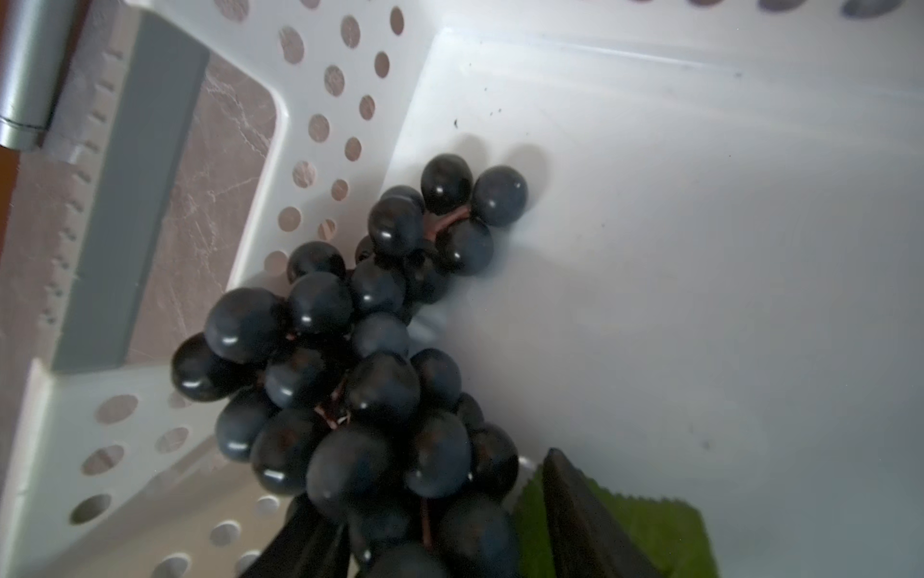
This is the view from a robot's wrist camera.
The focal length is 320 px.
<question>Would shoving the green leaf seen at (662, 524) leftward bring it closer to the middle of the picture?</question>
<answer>yes</answer>
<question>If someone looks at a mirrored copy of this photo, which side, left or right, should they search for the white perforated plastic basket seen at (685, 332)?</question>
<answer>left</answer>
